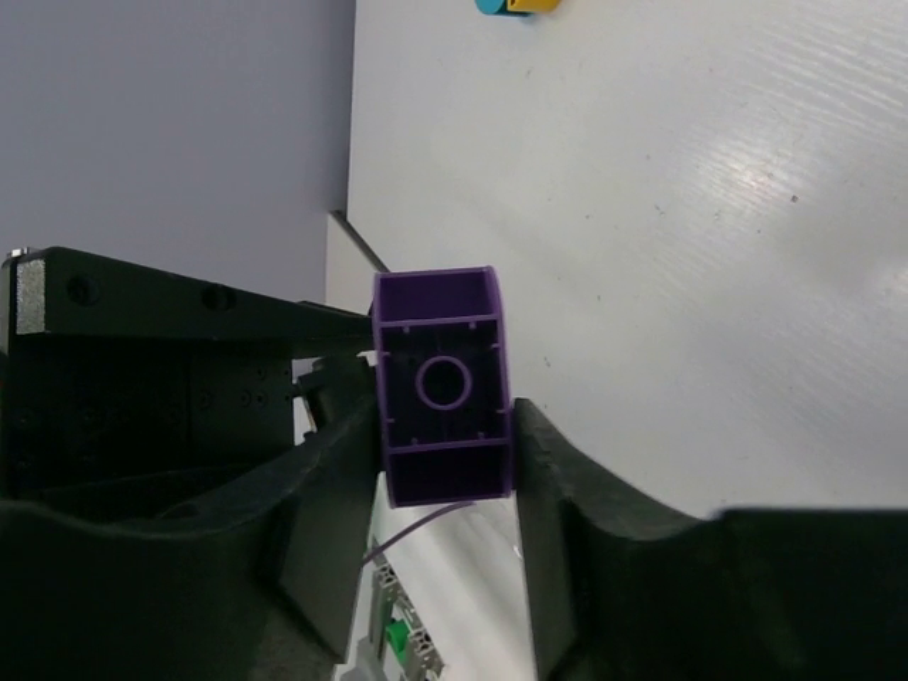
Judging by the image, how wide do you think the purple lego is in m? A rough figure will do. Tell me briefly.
Measured across, the purple lego comes to 0.03 metres.

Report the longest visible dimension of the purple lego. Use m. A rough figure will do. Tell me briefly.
In real life, the purple lego is about 0.06 metres long.

